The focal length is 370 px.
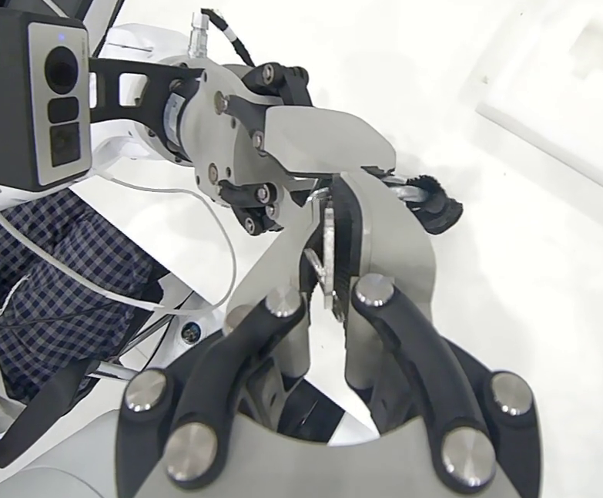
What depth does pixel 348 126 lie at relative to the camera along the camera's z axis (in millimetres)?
153

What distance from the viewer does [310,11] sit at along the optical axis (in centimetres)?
43.0

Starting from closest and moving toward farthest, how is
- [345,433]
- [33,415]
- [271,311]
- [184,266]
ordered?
[271,311] < [184,266] < [33,415] < [345,433]

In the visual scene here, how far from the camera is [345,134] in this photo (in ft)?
0.49

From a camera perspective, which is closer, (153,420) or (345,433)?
(153,420)

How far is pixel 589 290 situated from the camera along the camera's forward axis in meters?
0.36

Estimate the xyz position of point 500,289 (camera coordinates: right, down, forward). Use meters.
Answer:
(0.217, 0.046, 0.392)

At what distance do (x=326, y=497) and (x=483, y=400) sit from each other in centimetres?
3.4

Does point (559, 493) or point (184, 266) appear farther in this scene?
point (184, 266)

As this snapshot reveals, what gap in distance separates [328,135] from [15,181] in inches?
4.99

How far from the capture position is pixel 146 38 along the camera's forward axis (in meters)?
0.28

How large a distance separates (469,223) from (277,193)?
296mm

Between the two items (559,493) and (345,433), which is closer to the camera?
(559,493)

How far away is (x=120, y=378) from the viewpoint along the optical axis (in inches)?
34.12

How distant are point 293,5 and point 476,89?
0.26 metres

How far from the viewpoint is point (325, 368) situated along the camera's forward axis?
478 mm

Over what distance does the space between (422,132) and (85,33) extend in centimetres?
33.9

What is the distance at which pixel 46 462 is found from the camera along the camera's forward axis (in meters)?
0.39

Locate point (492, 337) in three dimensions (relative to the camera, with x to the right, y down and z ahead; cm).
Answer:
(21.0, 9.9, 40.1)

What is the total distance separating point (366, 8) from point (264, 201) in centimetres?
36.2

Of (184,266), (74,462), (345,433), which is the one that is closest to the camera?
(74,462)

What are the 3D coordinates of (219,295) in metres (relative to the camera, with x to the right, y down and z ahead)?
(-0.112, 0.061, 0.525)

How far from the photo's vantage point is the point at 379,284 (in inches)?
3.52
